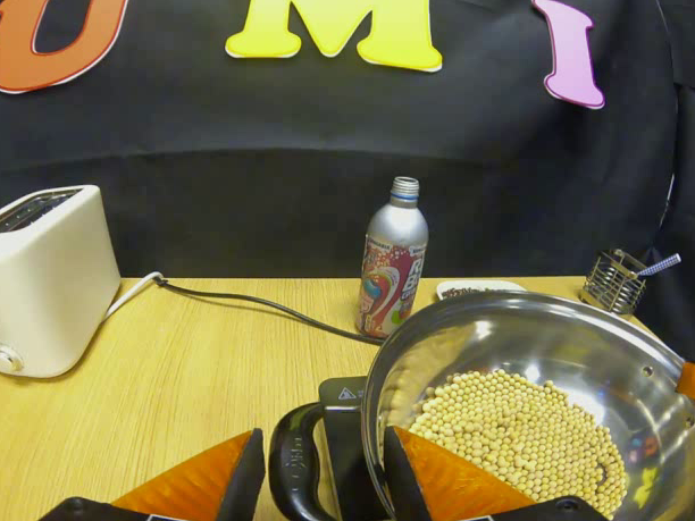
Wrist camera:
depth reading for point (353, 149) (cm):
53.4
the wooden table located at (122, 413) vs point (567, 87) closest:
wooden table located at (122, 413)
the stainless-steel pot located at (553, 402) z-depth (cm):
22.6
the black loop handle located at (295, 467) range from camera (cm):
11.7
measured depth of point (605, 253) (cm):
45.0
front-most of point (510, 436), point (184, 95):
point (510, 436)
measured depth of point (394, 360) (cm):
18.5
